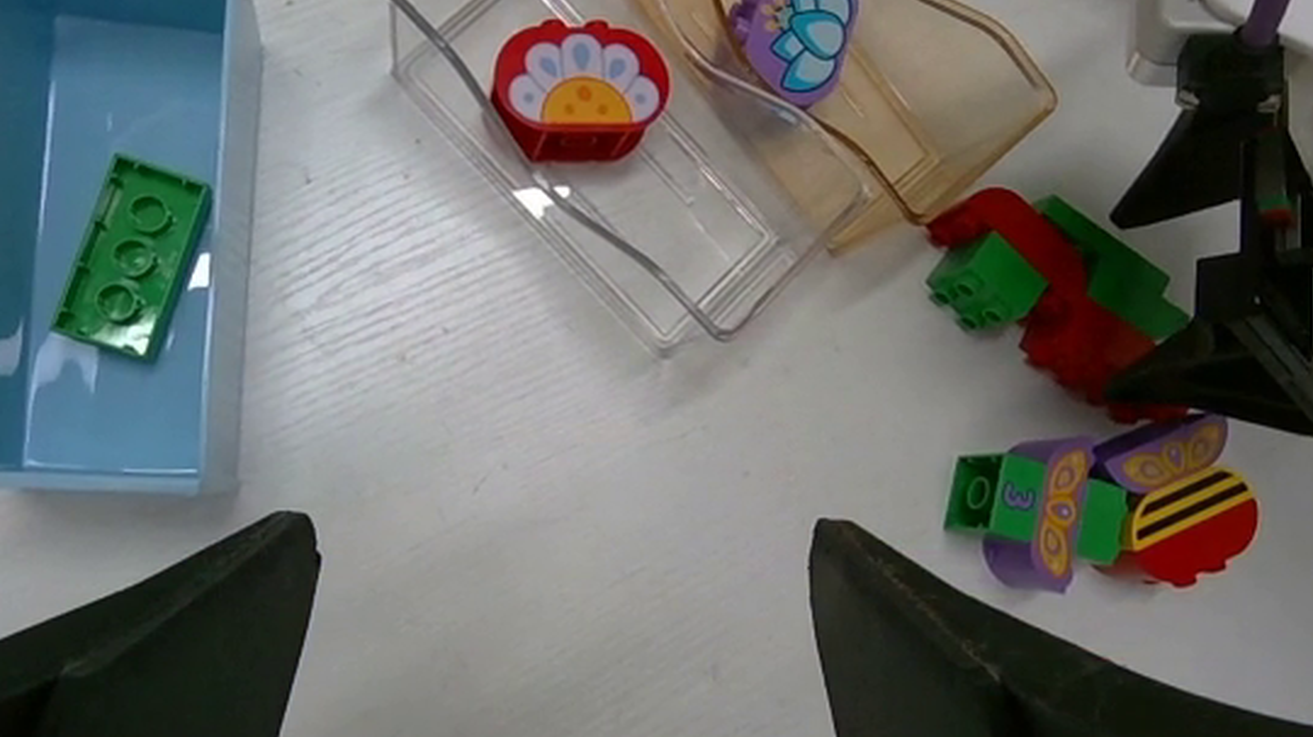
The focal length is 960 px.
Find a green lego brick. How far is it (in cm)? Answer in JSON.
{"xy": [132, 263], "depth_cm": 32.2}
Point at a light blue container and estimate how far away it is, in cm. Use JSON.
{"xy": [105, 32], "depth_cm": 33.3}
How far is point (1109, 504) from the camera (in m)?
0.378
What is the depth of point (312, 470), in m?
0.343
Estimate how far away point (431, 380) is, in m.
0.354
